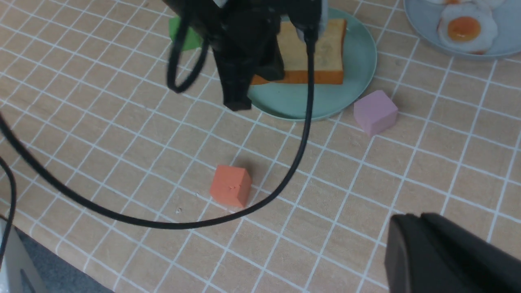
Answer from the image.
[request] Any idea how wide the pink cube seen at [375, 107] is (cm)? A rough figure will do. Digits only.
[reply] 5
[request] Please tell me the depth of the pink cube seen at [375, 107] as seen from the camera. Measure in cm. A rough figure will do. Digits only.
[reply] 42
